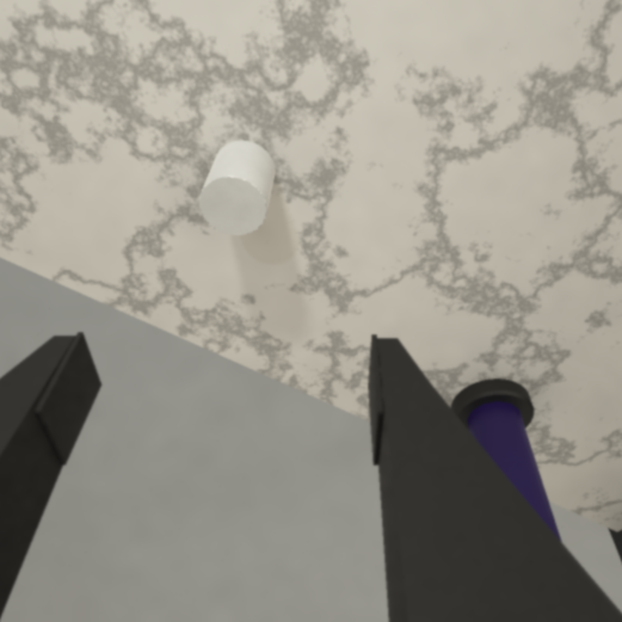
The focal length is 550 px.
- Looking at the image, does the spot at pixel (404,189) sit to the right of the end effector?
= Yes.
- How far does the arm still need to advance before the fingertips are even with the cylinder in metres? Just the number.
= 0.292
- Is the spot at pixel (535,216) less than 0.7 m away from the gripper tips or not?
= Yes.
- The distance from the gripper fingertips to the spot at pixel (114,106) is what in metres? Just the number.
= 0.394
